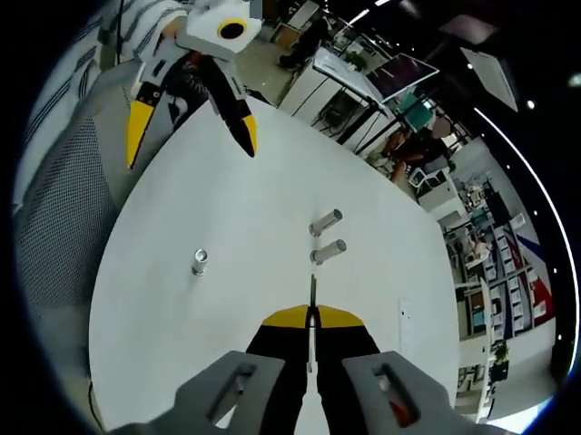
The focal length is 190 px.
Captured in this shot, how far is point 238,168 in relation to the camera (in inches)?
12.37

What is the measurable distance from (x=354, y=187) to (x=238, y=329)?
426mm

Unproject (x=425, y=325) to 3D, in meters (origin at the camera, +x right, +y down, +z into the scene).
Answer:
(0.360, 0.307, 0.423)

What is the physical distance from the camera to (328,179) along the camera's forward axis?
1.449 ft

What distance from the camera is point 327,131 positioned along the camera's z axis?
7.332ft

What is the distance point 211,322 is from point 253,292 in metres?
0.071

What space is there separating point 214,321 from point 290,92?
2.193 m

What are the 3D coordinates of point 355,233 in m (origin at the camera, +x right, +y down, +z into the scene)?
(0.114, 0.025, 0.409)

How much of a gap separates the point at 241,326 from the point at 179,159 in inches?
10.50

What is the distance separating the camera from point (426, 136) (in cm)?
162.8

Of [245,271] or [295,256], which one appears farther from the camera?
[295,256]

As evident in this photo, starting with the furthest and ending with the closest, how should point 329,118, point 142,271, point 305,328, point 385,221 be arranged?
1. point 329,118
2. point 385,221
3. point 142,271
4. point 305,328

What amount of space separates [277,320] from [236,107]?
0.683ft

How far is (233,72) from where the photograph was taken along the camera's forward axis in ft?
0.540

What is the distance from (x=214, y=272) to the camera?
221 millimetres

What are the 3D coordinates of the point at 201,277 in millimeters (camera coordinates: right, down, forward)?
(-126, 69, 208)

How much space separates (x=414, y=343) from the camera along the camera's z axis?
0.366m

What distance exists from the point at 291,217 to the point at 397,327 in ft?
1.130

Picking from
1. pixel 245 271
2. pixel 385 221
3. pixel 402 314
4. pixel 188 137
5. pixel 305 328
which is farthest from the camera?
pixel 385 221

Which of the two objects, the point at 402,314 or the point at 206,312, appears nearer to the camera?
the point at 206,312

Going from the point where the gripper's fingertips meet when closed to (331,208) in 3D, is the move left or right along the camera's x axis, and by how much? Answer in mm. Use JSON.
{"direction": "right", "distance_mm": 56}

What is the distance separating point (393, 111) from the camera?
156.4 cm

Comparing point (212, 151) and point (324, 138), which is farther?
point (324, 138)

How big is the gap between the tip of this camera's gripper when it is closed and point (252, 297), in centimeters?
13.4

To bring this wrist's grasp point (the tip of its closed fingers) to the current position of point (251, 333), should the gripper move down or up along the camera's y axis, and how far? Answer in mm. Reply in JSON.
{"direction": "down", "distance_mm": 81}

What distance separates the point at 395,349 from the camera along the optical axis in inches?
12.72

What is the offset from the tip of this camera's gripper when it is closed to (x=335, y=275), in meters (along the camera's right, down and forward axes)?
(0.053, 0.032, 0.201)
